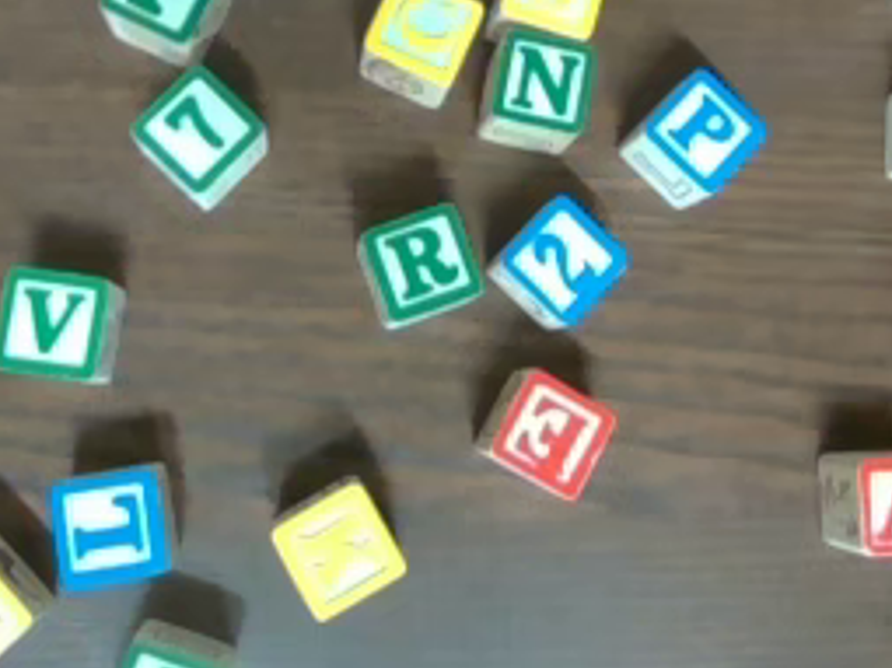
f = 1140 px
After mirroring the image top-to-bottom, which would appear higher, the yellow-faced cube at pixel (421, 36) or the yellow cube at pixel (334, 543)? the yellow cube
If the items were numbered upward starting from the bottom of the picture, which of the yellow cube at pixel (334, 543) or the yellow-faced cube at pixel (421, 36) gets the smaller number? the yellow cube
